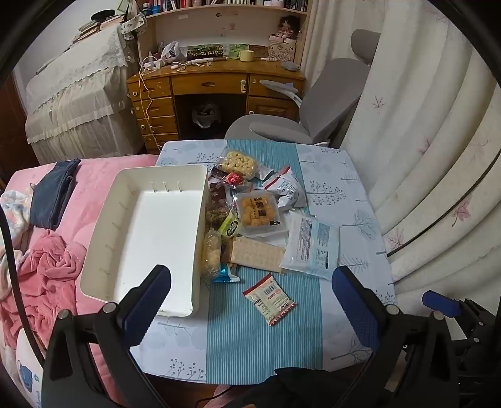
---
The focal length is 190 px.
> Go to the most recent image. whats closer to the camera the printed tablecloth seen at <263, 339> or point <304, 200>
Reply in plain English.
The printed tablecloth seen at <263, 339> is closer.
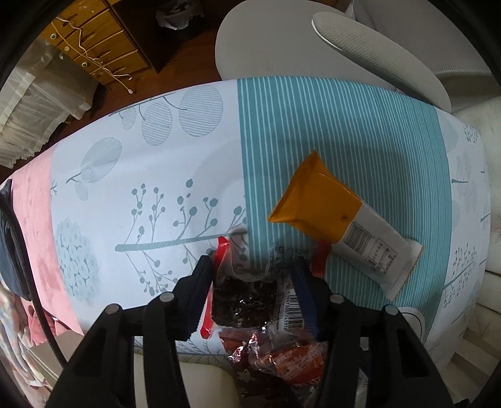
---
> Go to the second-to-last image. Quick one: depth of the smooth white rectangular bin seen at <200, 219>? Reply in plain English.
It's 353 mm away.
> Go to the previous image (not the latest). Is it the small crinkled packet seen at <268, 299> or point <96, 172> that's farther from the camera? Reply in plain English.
Point <96, 172> sits farther back.
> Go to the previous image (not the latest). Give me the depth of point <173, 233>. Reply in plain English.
Around 421 mm.
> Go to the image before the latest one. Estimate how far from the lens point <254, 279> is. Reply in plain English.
Depth: 381 mm.
